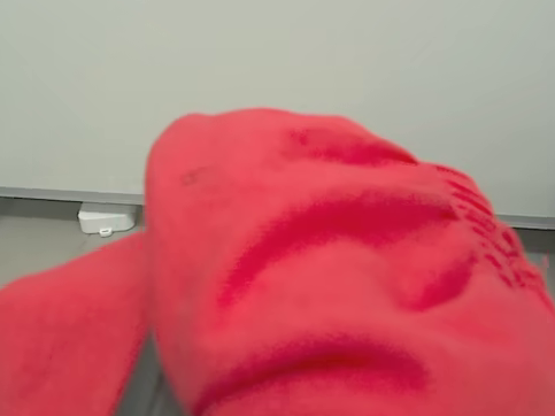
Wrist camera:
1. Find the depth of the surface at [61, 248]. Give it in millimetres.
914 millimetres
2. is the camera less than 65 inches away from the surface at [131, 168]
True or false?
true
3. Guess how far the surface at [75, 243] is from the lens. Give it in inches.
36.3 inches
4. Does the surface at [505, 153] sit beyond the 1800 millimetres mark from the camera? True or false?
false
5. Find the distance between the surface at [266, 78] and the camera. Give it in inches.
28.7 inches
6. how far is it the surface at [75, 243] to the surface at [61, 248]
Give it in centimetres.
2.4 centimetres
